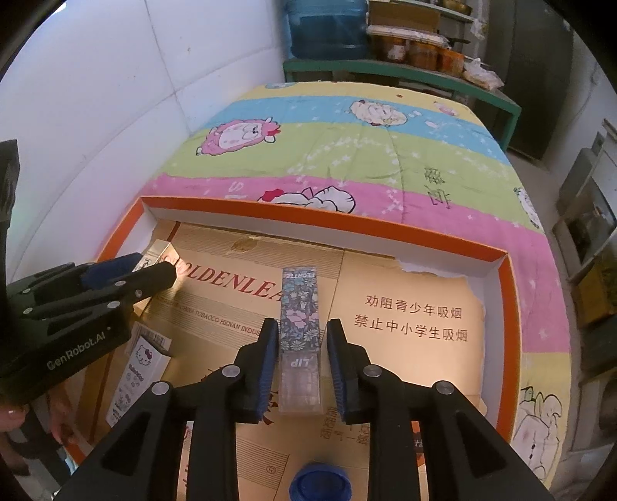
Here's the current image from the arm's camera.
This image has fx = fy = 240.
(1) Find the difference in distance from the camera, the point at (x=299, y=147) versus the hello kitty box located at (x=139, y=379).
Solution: 13.6 cm
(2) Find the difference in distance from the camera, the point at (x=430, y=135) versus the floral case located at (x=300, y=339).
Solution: 14.2 cm
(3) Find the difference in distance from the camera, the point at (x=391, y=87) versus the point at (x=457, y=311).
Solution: 24.8 cm
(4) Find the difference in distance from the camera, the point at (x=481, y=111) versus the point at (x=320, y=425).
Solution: 109.9 cm
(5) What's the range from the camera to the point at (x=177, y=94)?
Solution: 26.7 cm
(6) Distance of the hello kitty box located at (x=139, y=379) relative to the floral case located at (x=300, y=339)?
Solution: 10.7 cm
